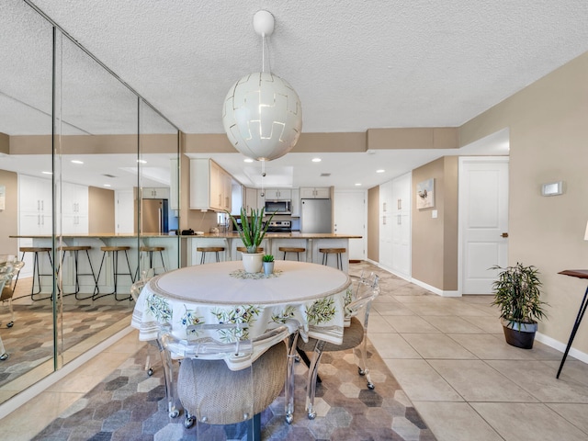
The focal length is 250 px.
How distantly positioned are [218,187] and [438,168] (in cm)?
362

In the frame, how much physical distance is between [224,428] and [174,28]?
247 centimetres

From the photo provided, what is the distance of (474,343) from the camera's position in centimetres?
231

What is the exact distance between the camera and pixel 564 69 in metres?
2.02

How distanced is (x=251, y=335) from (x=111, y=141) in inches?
111

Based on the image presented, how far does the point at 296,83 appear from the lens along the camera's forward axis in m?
2.32

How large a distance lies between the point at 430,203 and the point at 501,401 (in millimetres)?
2986

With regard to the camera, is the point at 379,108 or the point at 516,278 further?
the point at 379,108

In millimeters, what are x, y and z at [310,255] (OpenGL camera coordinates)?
(264, -550, -3838)

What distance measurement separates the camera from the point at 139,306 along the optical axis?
143cm

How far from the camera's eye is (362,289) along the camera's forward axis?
1.94 metres

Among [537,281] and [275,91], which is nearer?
[275,91]

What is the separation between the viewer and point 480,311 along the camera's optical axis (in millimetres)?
3092

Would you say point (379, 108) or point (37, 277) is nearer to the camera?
point (37, 277)

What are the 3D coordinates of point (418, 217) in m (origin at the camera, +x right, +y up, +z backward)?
(2.25, 0.06, -4.46)

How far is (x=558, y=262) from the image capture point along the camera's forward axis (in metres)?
2.10

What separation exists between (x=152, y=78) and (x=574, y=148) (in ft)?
11.9

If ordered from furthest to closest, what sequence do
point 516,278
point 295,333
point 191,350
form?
point 516,278, point 295,333, point 191,350

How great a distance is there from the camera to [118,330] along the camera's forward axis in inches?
95.9

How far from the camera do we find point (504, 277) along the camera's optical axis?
2330 mm

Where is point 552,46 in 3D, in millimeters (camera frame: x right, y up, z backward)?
(1898, 1277, -1812)

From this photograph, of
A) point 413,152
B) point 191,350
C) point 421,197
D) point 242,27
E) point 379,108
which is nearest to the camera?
point 191,350

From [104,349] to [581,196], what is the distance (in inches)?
163
